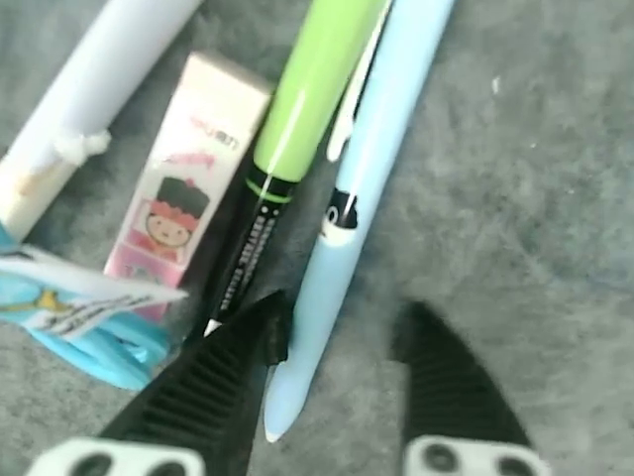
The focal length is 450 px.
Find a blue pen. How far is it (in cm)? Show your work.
Pixel: (367, 178)
Edges: (327, 208), (371, 224)
Size in the image = √((371 − 327)² + (224 − 208)²) = 47 px
Actual size ≈ 1.1 cm
Distance = focal length × actual size / size in the image = 450 × 1.1 / 47 = 10.5 cm
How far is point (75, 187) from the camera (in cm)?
10.5
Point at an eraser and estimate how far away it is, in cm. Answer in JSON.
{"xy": [183, 189], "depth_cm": 8.9}
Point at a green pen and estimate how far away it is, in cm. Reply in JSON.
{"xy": [308, 89], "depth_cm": 8.6}
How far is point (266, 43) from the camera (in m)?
0.091
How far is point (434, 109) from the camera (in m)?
0.096
